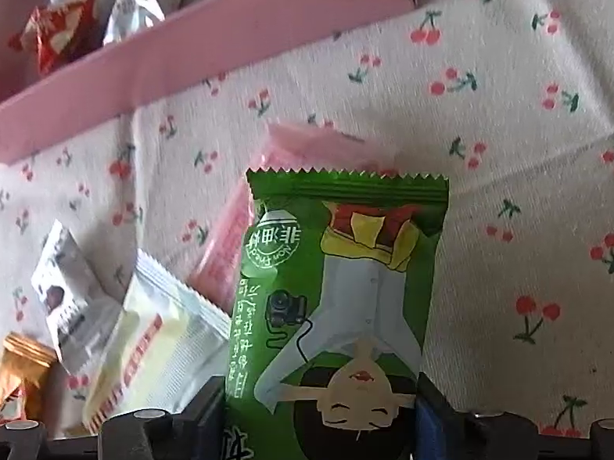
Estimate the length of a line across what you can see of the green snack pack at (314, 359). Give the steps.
Real span ≈ 3.9 cm
Endpoints: (230, 350), (419, 371)
Span in pixels = √((419 − 230)² + (371 − 350)²) = 190 px
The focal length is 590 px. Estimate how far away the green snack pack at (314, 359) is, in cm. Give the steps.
Distance = focal length × real span / span in pixels = 590 × 3.9 / 190 = 12.1 cm
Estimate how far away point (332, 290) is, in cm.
11.7
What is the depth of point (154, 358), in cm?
19.3
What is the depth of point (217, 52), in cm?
24.0
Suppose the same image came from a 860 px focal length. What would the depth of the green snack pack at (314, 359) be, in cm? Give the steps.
Distance = focal length × real span / span in pixels = 860 × 3.9 / 190 = 17.7 cm
